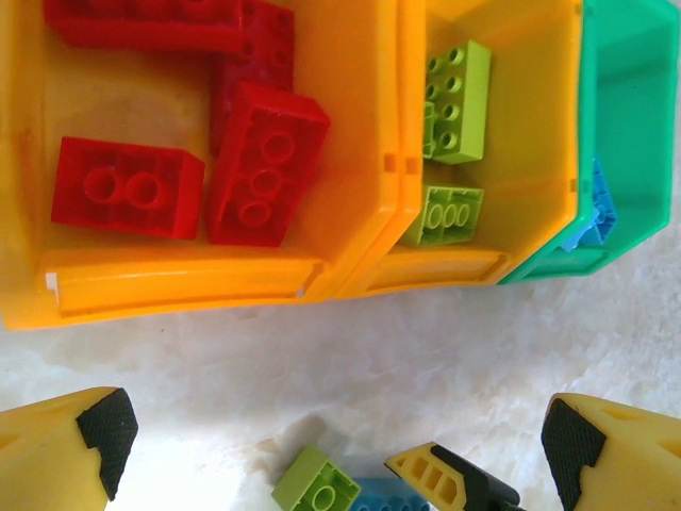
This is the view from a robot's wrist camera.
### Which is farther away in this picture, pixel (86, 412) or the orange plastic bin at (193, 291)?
The orange plastic bin at (193, 291)

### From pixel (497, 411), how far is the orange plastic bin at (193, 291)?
About 0.264 m

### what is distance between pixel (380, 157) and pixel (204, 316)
About 0.110 m

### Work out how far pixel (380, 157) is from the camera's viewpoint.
About 0.144 m

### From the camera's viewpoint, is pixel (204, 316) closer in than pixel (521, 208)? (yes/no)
Yes

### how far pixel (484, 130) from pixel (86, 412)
About 0.240 m

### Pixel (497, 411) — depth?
About 0.319 m

